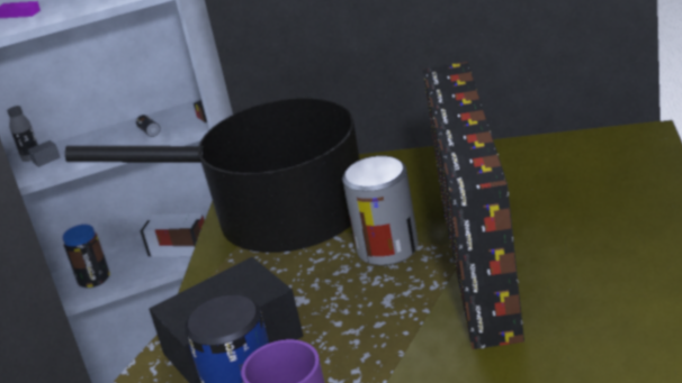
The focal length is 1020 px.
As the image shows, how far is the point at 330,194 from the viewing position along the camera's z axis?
1.240 m

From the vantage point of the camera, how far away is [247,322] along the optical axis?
961 millimetres

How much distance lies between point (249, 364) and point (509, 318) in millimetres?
269

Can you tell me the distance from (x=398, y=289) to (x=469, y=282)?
16.6cm

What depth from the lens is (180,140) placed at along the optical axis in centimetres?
218.6

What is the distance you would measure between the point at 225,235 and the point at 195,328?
1.132 feet

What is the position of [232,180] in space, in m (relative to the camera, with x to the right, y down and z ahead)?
(-0.130, -0.013, 1.219)

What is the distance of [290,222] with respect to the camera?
4.058ft

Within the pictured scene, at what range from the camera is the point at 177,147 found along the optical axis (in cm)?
128.9

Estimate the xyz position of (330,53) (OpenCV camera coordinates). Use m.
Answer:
(-0.016, -0.209, 1.537)

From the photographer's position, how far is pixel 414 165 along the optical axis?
1391mm

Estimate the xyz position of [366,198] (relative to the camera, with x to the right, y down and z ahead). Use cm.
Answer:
(2.9, 0.8, 114.7)

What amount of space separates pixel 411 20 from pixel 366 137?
209 mm

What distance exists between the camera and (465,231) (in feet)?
3.183

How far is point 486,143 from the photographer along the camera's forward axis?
1017 mm

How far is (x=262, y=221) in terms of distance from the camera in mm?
1239
